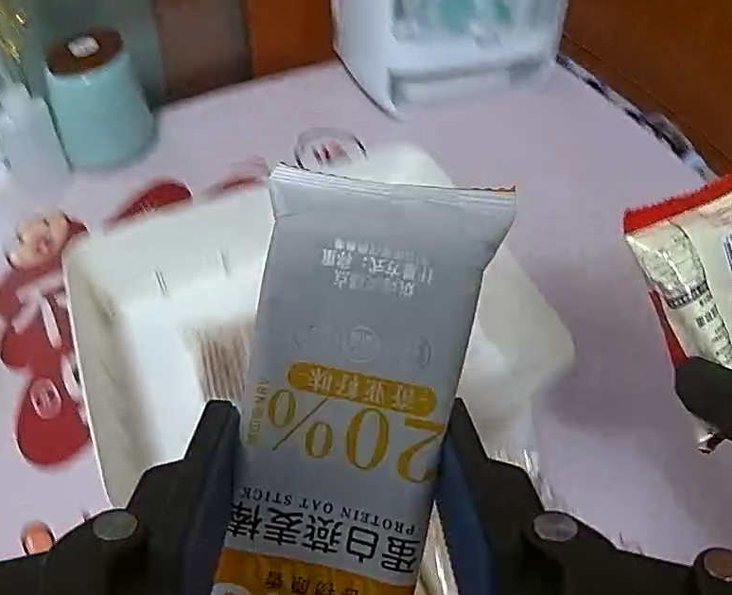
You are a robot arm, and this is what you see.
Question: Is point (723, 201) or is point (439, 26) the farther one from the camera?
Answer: point (439, 26)

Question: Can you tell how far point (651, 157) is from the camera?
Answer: about 66.1 centimetres

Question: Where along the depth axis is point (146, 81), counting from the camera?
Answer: about 68.4 centimetres

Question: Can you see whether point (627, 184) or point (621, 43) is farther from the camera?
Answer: point (621, 43)

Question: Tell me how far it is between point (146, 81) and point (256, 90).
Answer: about 14.9 centimetres

